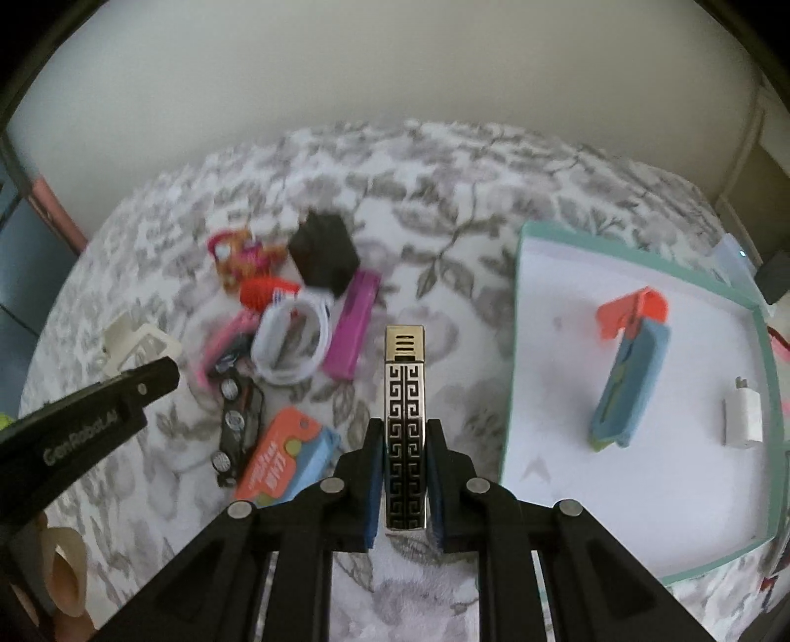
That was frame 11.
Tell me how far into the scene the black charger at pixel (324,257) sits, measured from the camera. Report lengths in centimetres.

18.6 cm

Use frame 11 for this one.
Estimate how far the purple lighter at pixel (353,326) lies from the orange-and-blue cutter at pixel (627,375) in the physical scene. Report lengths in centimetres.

16.5 cm

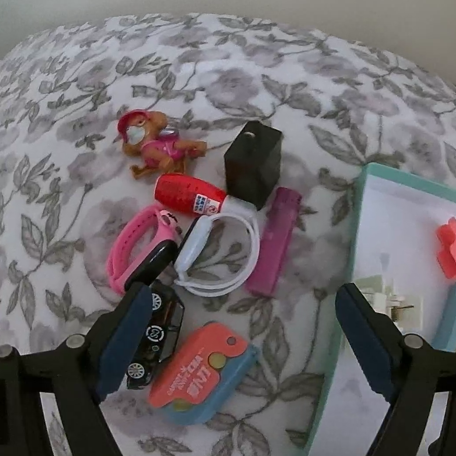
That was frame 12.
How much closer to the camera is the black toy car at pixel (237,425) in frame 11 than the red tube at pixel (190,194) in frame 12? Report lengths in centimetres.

3.1 cm

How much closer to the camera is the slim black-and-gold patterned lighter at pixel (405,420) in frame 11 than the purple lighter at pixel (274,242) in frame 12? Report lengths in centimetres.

8.2 cm

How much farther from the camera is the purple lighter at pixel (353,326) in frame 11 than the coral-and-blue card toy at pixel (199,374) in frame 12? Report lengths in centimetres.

6.0 cm

